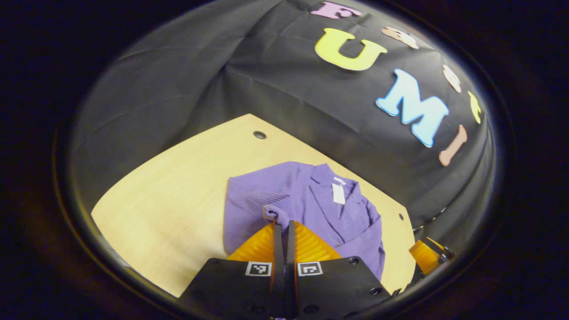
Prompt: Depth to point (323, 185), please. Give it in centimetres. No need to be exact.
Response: 49

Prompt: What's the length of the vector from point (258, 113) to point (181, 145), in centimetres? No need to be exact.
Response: 54

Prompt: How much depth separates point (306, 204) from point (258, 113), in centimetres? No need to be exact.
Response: 41

